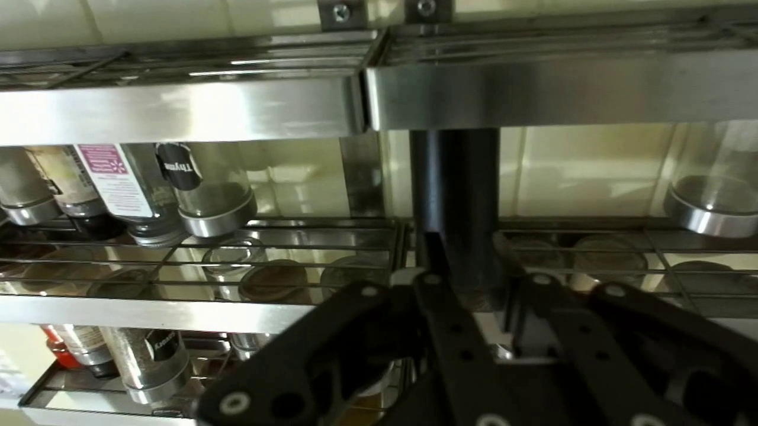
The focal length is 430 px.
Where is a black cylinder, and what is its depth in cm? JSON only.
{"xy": [453, 154], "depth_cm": 17.9}
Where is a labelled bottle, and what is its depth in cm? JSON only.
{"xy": [122, 167], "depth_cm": 23.9}
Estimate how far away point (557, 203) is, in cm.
28.2
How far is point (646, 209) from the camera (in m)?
0.276
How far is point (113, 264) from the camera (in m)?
0.288
